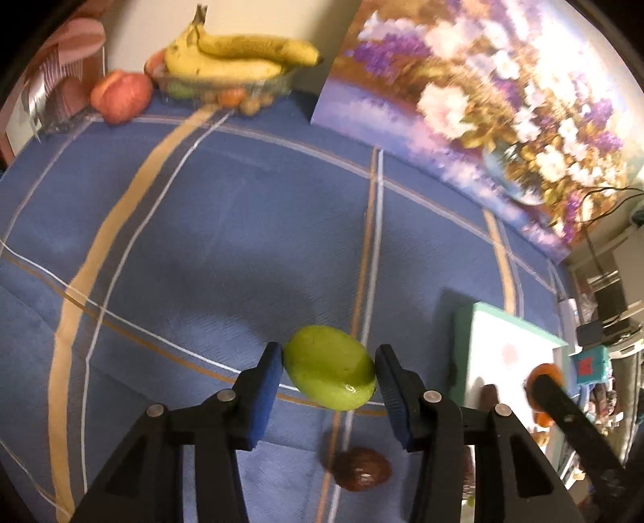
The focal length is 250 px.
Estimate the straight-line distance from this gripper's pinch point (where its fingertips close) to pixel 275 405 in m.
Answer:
0.061

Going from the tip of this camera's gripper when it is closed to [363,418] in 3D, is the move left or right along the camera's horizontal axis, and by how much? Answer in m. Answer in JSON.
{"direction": "right", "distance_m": 0.028}

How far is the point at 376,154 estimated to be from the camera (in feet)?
0.911

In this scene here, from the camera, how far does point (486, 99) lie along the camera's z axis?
195 millimetres

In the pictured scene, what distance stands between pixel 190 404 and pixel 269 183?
191mm

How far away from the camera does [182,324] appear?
148mm

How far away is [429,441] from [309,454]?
114 millimetres

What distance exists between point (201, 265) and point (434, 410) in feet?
0.556

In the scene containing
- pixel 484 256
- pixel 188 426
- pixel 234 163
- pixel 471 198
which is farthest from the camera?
pixel 471 198

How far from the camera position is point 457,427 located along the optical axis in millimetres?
60

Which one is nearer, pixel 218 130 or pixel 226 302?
pixel 226 302

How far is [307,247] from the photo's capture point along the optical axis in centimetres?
19.8

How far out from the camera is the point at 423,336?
0.663 ft

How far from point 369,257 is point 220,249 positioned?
12.3 centimetres

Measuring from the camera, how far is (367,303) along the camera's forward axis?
0.196 m

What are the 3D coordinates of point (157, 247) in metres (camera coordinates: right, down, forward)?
(-0.130, -0.028, 0.158)

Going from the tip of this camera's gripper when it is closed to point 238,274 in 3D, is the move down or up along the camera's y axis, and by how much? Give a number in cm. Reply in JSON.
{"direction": "up", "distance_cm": 4.1}

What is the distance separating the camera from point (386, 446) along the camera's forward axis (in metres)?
0.158

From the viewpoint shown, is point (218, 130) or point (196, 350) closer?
point (196, 350)

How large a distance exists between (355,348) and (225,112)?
0.992 ft

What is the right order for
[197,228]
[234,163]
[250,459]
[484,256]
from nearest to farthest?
[250,459]
[197,228]
[234,163]
[484,256]

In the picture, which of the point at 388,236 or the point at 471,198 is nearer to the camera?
the point at 388,236

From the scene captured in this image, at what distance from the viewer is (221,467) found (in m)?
0.048

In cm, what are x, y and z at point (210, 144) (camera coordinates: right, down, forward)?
(-12.0, -14.5, 20.8)

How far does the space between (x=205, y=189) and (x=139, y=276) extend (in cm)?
9.4

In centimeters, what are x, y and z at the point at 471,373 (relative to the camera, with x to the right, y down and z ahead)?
(14.5, 9.0, 20.3)

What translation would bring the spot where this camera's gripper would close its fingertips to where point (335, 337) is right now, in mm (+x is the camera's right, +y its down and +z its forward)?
(5, -8, -11)
